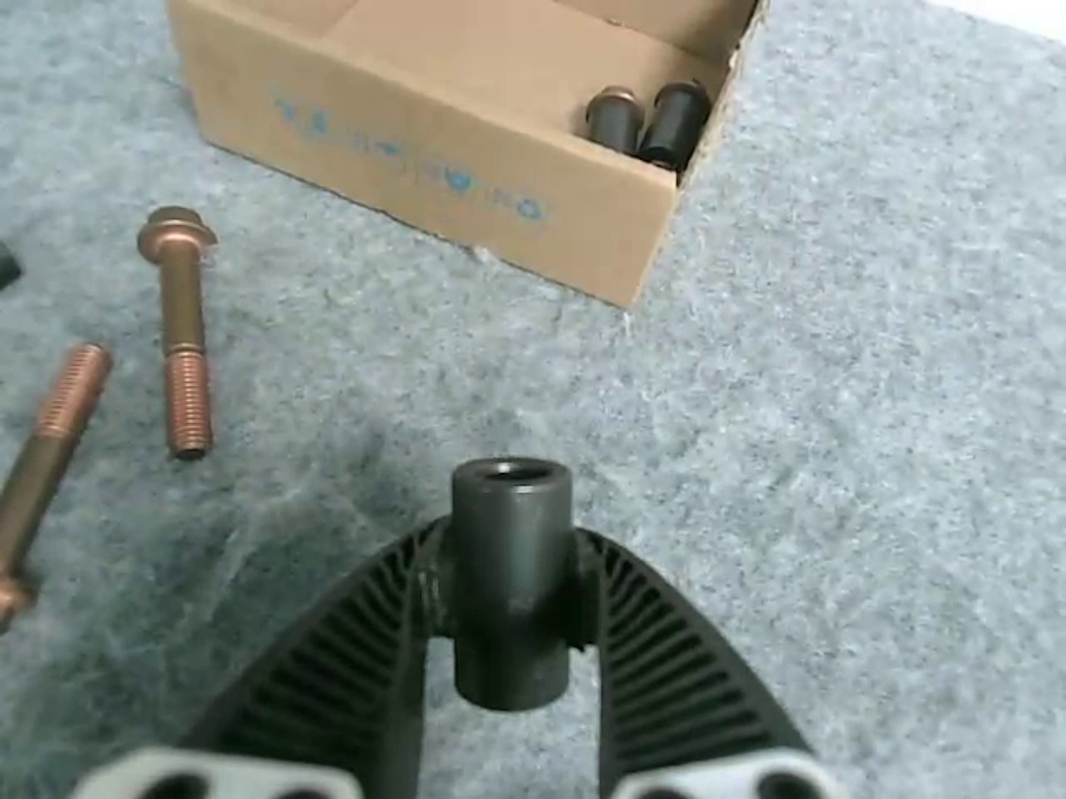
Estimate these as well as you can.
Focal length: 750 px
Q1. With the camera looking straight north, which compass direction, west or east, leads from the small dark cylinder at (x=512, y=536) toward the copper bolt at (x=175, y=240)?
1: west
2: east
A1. 1: west

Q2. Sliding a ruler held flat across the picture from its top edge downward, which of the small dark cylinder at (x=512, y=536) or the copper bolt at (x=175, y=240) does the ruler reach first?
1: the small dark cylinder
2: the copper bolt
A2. 2: the copper bolt

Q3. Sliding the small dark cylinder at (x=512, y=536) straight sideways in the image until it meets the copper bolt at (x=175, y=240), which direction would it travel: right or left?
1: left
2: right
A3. 1: left

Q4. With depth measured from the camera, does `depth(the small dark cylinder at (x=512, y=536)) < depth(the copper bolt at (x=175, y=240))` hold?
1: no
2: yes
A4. 2: yes

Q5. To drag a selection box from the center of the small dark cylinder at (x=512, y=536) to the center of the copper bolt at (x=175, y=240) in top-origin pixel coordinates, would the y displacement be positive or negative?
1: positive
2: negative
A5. 2: negative

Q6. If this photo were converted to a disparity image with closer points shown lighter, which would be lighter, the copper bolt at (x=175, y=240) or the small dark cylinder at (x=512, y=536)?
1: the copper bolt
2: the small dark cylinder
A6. 2: the small dark cylinder

